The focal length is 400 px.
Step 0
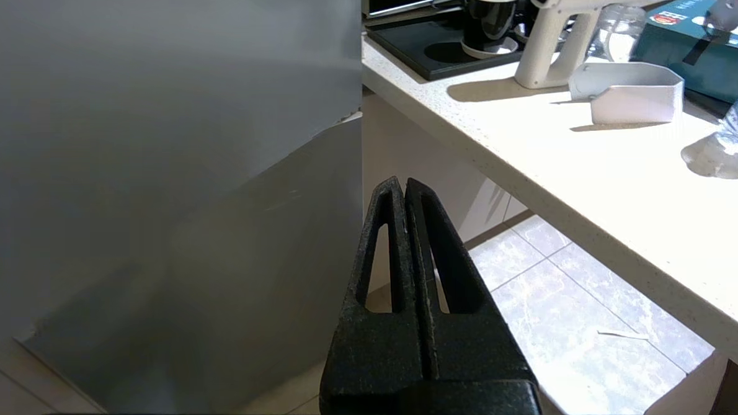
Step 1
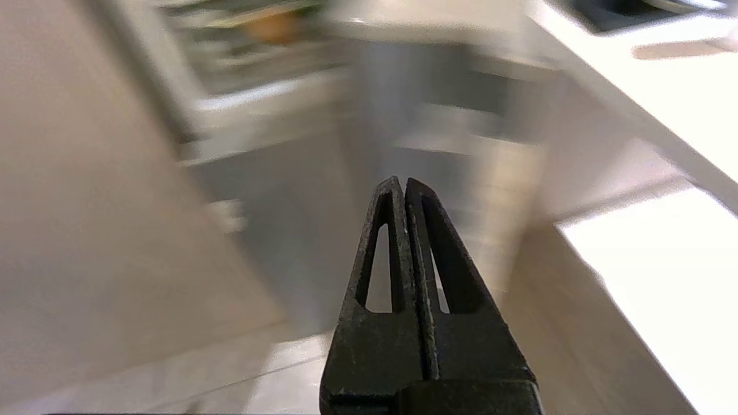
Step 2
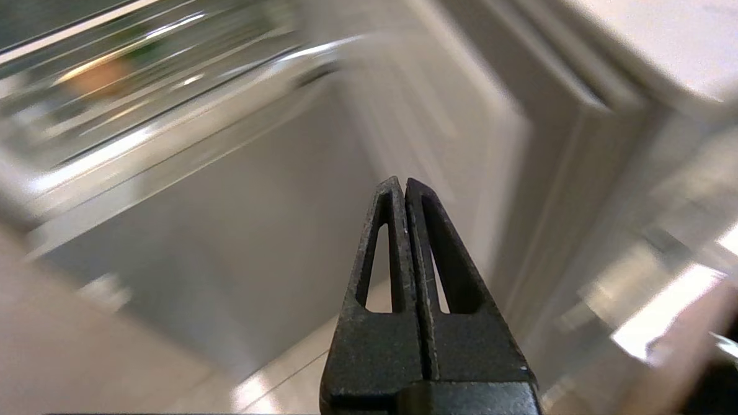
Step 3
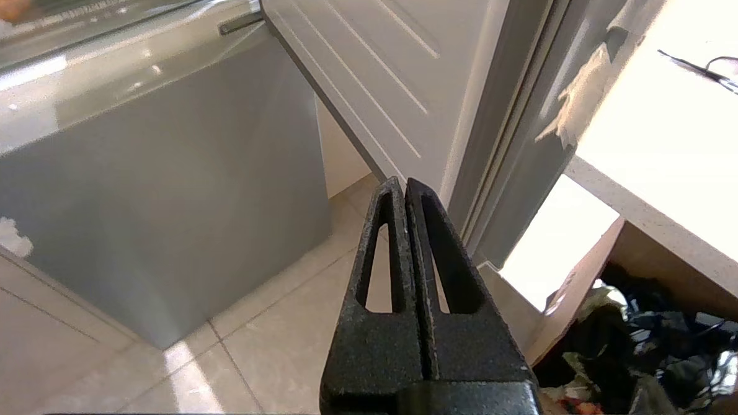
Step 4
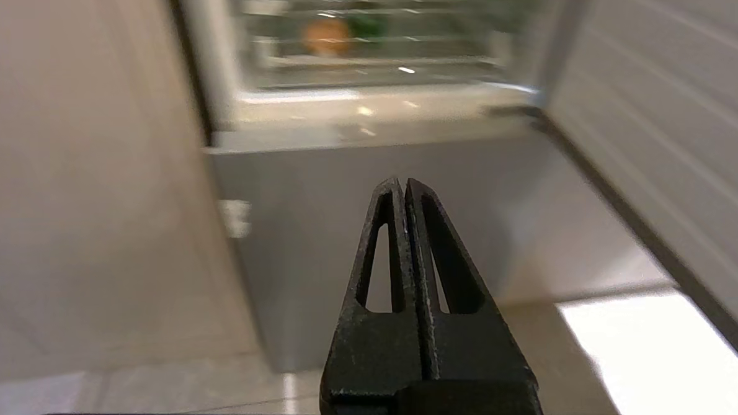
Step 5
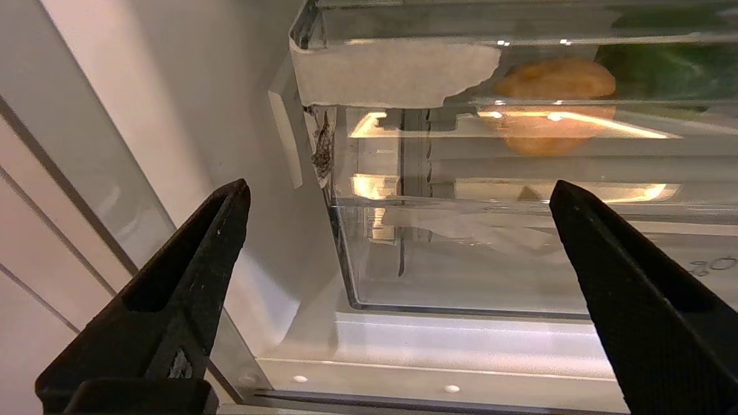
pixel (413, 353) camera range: 21.1 centimeters
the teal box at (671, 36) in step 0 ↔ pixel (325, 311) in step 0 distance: 89.8 centimeters
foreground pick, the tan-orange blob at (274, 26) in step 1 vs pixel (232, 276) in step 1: the tan-orange blob at (274, 26) in step 1
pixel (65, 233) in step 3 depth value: 70.3 centimeters
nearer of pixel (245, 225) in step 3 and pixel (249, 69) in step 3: pixel (249, 69) in step 3
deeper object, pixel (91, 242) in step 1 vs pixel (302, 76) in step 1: pixel (91, 242) in step 1
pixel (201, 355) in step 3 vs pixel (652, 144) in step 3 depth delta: 68.4 centimeters
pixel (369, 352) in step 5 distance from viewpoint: 21.4 centimeters
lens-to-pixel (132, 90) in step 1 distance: 64.5 centimeters
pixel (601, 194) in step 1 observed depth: 135.1 centimeters
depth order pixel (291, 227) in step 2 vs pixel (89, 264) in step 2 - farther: pixel (291, 227) in step 2
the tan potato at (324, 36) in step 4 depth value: 64.0 centimeters
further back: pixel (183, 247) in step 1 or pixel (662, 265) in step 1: pixel (662, 265) in step 1
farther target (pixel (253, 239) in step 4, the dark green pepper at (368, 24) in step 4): pixel (253, 239) in step 4
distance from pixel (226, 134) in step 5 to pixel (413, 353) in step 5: 14.5 centimeters
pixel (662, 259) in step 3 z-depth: 108.3 centimeters
